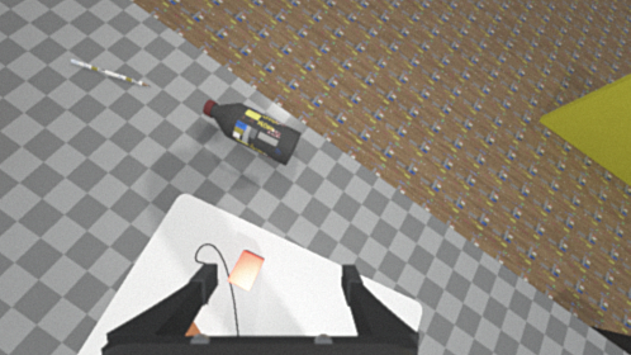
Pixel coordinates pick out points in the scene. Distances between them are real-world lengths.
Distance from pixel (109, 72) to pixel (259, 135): 32 cm
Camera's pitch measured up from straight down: 21 degrees
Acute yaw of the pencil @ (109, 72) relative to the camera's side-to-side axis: 14 degrees
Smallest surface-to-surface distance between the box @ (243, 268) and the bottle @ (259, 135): 16 cm
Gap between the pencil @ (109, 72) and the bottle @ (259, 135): 13 cm
